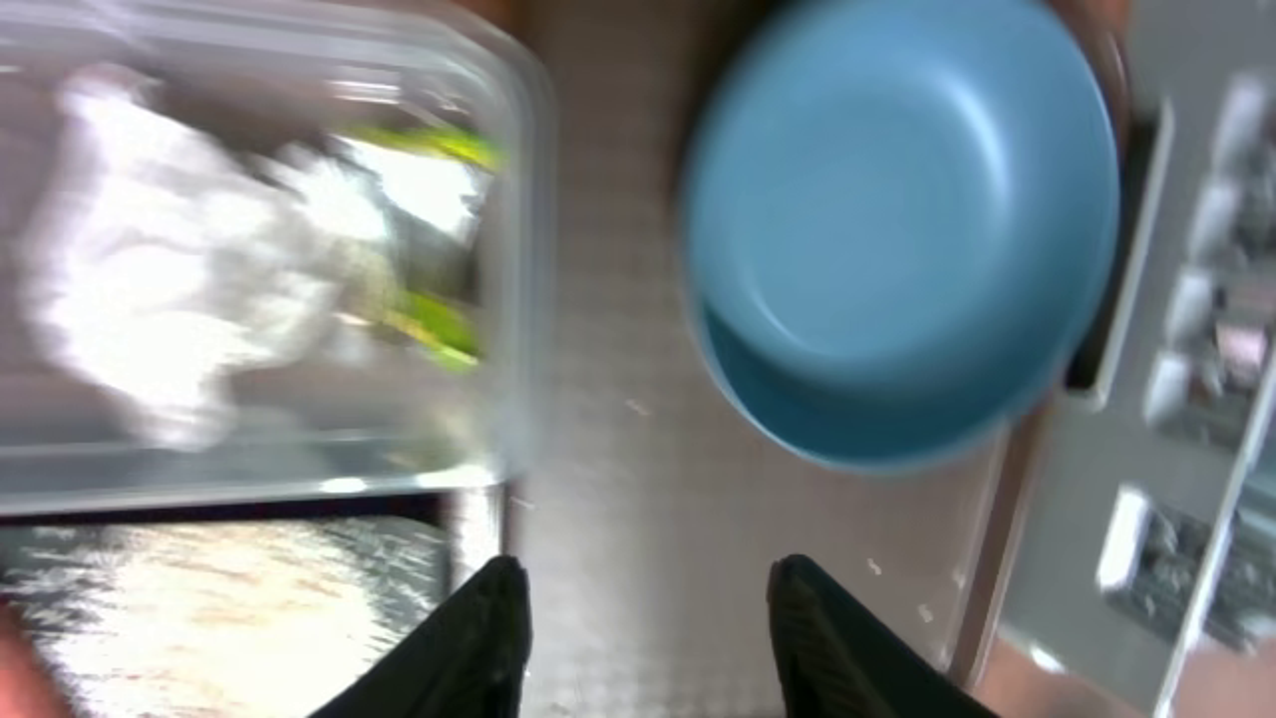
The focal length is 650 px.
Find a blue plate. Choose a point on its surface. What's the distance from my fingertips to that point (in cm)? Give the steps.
Where the fingertips would meet: pixel (636, 589), depth: about 9.5 cm
Blue plate: pixel (902, 190), depth: about 31.0 cm
Forward = object depth - fingertip depth = 31.0 - 9.5 = 21.5 cm
Right of the fingertips: about 12.6 cm
Down from the fingertips: about -11.5 cm
Distance = sqrt(forward^2 + right^2 + down^2) = sqrt(21.5^2 + 12.6^2 + (-11.5)^2) = 27.4 cm
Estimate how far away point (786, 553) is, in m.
0.352
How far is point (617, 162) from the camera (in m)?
0.276
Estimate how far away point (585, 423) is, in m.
0.303
